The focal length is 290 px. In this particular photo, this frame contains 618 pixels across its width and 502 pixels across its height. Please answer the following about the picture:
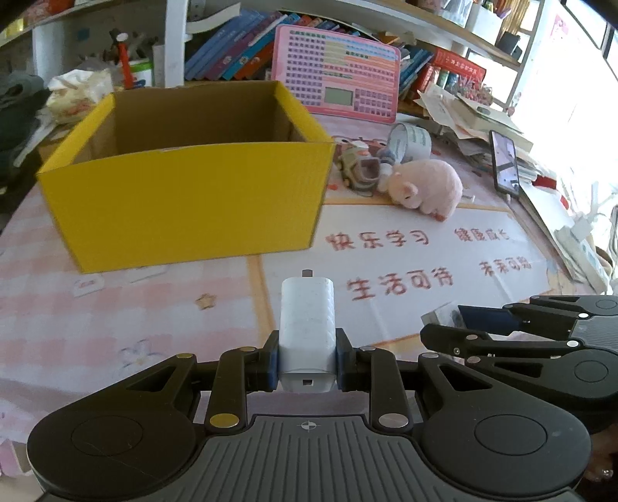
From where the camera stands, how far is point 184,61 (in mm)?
520

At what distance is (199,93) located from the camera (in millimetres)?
313

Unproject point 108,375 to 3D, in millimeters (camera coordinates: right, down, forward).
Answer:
(-156, 84, 173)

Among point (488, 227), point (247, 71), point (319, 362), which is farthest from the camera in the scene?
point (247, 71)

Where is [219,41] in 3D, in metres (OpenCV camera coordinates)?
(-0.213, -0.529, 0.498)

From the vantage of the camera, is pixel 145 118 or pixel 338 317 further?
pixel 145 118

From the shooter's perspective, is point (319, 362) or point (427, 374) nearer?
point (427, 374)

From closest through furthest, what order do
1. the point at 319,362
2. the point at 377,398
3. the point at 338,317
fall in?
the point at 377,398, the point at 319,362, the point at 338,317

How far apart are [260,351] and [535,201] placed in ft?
2.353

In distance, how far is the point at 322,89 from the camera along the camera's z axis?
1.867ft

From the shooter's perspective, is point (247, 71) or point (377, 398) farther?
point (247, 71)

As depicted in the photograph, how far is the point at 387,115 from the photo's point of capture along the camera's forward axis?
633mm

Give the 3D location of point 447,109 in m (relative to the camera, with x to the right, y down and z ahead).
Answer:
(0.350, -0.404, 0.598)

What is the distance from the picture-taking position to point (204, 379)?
89 mm

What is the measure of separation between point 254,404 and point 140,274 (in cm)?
15.7

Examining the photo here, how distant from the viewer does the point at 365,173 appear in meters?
0.365

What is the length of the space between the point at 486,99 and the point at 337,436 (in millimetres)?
1007

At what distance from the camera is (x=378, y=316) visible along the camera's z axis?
0.258 metres

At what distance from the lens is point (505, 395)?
0.199 ft

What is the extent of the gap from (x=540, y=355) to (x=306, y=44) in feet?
2.262

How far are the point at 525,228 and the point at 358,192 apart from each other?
1.201ft

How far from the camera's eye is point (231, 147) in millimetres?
185

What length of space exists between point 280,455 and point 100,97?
585mm
